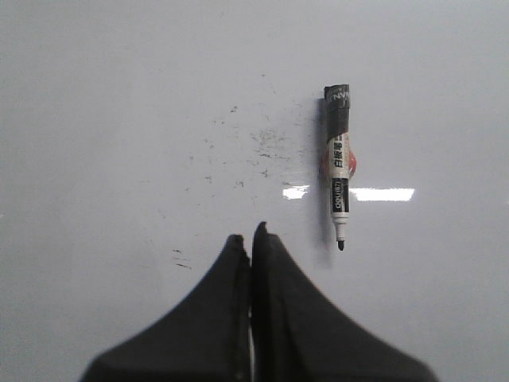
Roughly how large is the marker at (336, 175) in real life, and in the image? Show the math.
Real span ~ 13.0 cm
Endpoints: (336, 85), (336, 240)
Span in pixels = 240 - 85 = 155 px
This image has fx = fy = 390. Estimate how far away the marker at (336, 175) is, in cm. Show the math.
Depth = focal length * real span / span in pixels = 390 * 13.0 / 155 = 32.7 cm
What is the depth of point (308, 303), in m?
0.078
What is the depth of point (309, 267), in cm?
34.5
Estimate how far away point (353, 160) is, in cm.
34.2
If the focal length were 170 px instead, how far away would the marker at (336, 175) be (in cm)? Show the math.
Depth = focal length * real span / span in pixels = 170 * 13.0 / 155 = 14.3 cm
